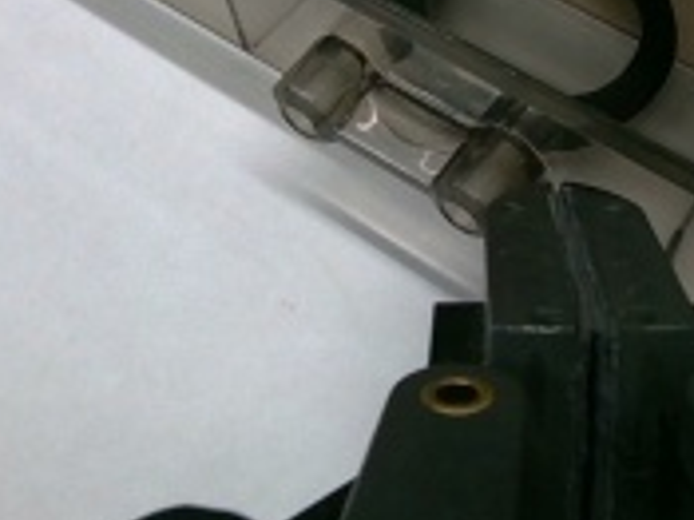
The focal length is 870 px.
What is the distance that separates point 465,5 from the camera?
139 mm

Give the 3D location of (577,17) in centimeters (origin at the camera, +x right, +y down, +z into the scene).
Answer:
(3.8, -4.0, 13.6)

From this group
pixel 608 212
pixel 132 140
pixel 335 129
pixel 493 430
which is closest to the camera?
pixel 493 430

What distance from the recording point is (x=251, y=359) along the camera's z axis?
0.391ft

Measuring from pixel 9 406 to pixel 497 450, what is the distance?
3.20 inches

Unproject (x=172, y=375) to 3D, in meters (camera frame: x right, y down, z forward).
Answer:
(-0.022, 0.015, 0.120)

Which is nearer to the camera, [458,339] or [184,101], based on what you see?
[458,339]

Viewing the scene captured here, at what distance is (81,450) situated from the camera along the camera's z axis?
11.7cm

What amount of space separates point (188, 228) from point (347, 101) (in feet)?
0.123

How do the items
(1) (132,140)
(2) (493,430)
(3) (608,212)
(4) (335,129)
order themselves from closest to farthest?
(2) (493,430), (3) (608,212), (4) (335,129), (1) (132,140)

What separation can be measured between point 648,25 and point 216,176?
0.069 metres

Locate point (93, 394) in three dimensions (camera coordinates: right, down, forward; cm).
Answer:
(-3.2, 1.7, 12.0)

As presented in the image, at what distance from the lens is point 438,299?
0.119m

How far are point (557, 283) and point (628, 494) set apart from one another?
0.062 ft

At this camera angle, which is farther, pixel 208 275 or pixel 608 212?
pixel 208 275

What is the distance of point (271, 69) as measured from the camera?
0.454ft

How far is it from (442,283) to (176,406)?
38 mm

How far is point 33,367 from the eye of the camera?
4.85 inches

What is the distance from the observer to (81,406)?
120 millimetres

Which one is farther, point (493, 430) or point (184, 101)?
point (184, 101)

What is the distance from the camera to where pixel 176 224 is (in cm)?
13.0

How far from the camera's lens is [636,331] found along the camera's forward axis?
6.8 cm
